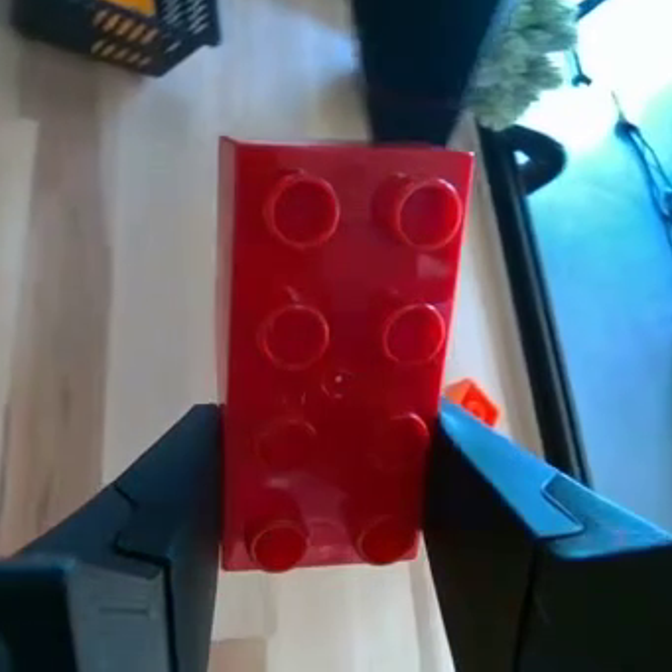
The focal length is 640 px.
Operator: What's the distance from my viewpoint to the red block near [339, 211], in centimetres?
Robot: 7.8 cm
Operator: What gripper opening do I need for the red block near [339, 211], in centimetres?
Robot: 2.9 cm
